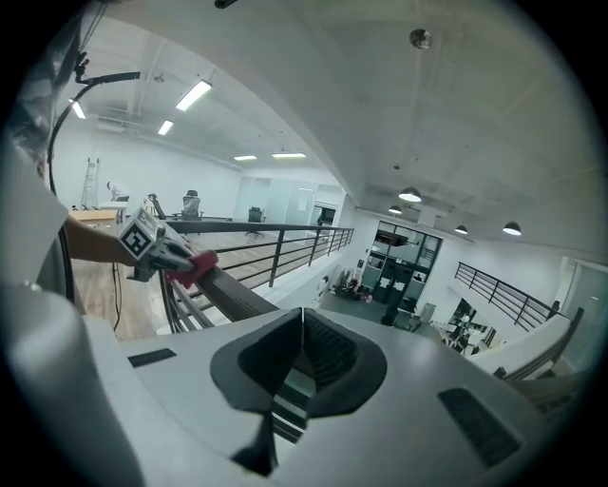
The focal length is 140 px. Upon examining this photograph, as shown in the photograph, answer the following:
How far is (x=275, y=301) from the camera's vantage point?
5.377ft

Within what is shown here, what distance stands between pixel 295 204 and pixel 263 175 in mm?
2279

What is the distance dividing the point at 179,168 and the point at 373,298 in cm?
1126.7

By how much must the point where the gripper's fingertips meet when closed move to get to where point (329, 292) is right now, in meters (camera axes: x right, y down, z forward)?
(1.353, 2.716, 7.355)

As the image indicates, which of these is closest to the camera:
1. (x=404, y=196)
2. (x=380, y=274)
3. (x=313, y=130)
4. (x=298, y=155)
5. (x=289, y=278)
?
(x=313, y=130)

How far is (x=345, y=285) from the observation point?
23.788 ft

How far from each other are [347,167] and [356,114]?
1202mm

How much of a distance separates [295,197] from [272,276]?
13.284 ft

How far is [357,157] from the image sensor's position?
3.523 meters

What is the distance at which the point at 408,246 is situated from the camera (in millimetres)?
6598

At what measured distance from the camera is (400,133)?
243.7 centimetres

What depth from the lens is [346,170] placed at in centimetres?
297.6

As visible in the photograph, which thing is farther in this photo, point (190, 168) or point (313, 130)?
point (190, 168)

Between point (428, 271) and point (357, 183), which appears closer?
point (357, 183)

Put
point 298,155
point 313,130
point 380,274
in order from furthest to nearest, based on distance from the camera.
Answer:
point 380,274 > point 298,155 > point 313,130

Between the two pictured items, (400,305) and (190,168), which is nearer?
(190,168)

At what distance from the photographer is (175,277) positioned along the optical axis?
288 millimetres

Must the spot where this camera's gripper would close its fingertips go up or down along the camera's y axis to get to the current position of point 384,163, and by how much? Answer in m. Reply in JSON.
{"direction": "up", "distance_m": 2.573}

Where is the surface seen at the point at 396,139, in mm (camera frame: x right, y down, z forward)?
(2228, -2457, 2687)

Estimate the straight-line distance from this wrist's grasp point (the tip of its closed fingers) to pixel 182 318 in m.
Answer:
0.842

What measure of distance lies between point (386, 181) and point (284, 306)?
5.964 metres

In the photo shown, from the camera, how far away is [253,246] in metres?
1.407

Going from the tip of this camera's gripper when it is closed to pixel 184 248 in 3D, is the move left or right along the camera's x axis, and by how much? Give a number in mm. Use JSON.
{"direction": "left", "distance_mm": 312}

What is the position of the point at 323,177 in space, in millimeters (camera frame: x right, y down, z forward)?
(693, -2300, 4912)

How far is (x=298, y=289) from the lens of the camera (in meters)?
2.175

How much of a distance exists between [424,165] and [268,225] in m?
4.611

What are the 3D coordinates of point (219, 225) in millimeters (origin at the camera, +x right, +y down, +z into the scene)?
(-633, -115, 989)
